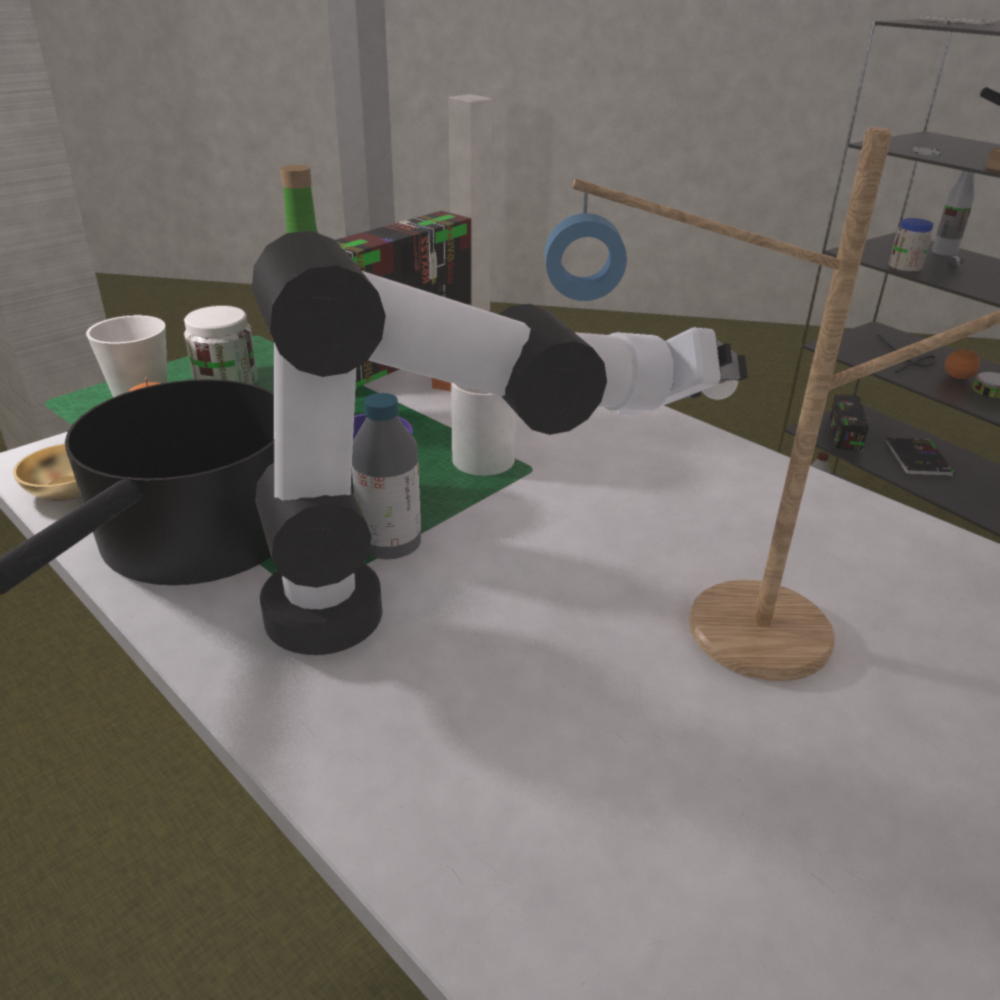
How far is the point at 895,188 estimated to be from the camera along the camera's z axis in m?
3.456

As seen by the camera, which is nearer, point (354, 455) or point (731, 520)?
point (354, 455)

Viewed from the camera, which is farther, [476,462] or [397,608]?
[476,462]

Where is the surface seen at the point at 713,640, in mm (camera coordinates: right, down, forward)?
(178, 117, 720)

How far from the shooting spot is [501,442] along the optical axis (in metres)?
0.946

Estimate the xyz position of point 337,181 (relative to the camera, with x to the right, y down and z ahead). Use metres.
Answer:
(-0.716, -1.404, 3.801)

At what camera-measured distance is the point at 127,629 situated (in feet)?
2.427

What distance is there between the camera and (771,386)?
3267 millimetres

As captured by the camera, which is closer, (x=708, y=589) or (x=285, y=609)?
(x=285, y=609)

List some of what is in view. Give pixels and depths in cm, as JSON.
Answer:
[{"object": "jar", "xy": [220, 344], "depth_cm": 107.5}, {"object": "pot", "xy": [171, 511], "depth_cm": 74.5}]

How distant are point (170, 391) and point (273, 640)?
1.049ft

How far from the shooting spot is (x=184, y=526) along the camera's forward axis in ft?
2.479

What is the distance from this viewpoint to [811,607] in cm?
75.8

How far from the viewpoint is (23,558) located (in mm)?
593

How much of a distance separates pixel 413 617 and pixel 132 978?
3.396 feet

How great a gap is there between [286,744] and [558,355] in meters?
0.352

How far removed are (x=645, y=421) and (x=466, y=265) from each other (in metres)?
0.358

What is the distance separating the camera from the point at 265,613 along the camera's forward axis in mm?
712
